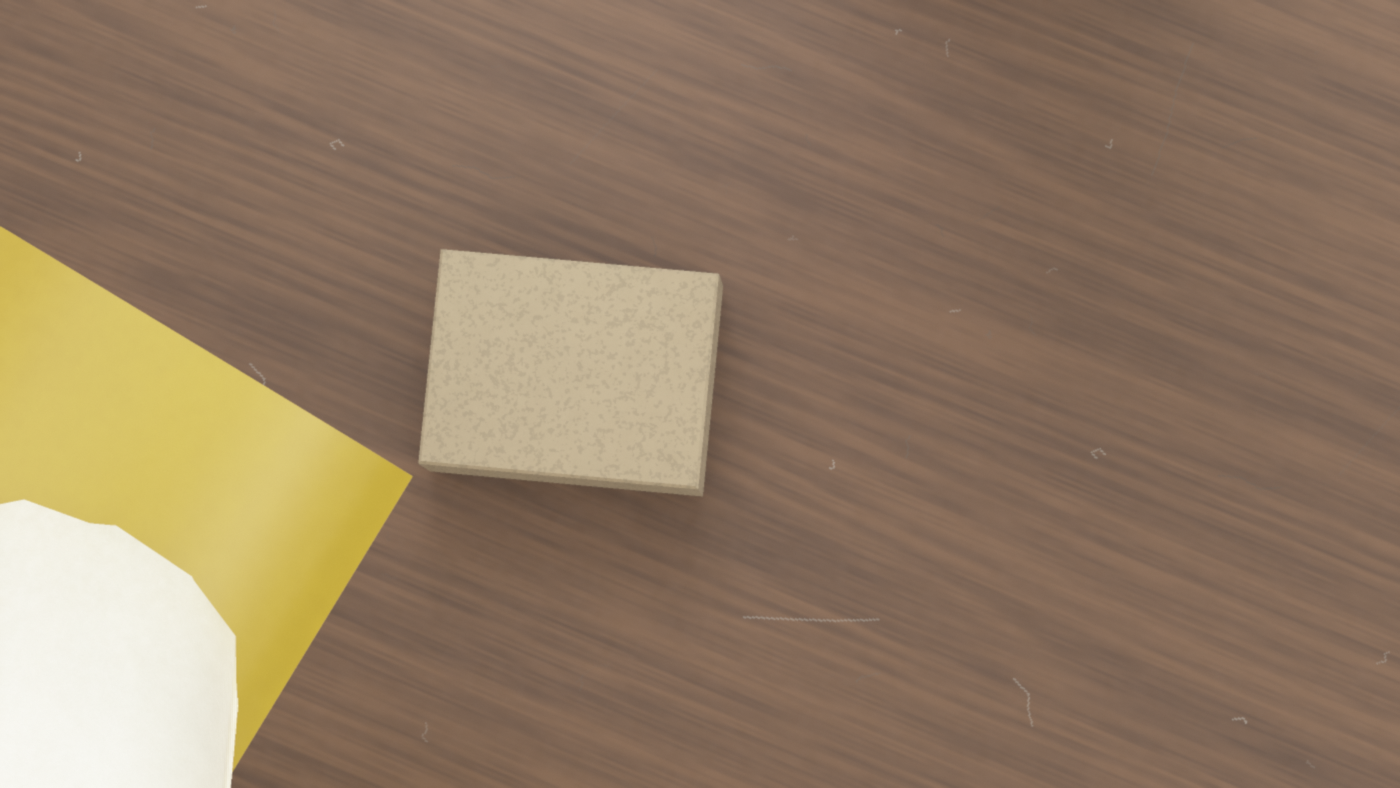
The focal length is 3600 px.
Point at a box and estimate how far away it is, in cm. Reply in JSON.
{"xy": [571, 372], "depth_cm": 97.8}
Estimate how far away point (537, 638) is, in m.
1.00
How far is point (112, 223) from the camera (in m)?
1.02
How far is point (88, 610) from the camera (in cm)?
67.5
